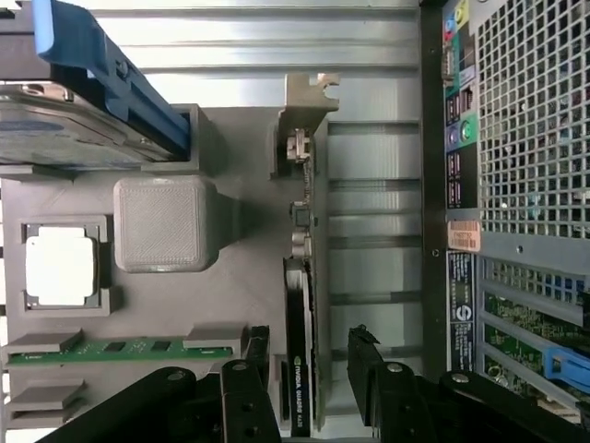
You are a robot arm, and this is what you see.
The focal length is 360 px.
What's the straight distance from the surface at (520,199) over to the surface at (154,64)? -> roughly 23.9 cm
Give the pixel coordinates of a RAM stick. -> (121,347)
